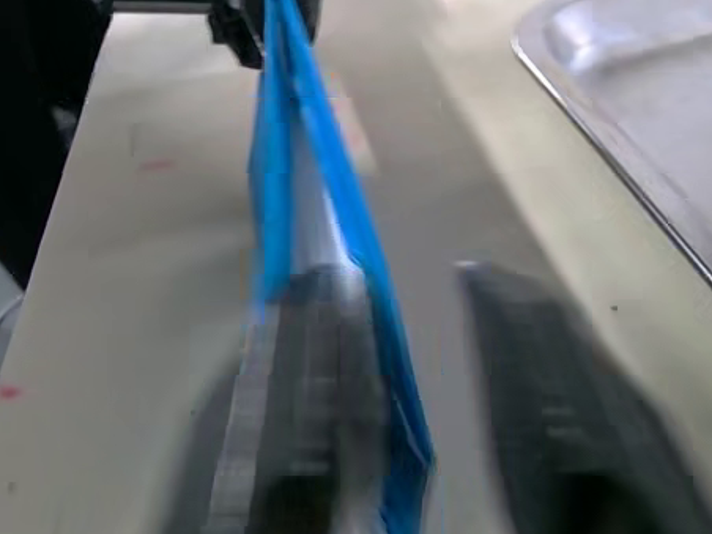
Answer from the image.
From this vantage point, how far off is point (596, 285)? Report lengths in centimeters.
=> 18.4 cm
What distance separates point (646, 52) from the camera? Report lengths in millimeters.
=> 263 mm
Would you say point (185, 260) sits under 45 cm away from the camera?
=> yes
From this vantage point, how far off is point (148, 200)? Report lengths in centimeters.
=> 24.9 cm
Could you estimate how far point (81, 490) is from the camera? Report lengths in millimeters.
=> 166 mm
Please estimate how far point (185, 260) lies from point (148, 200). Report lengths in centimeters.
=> 4.5 cm
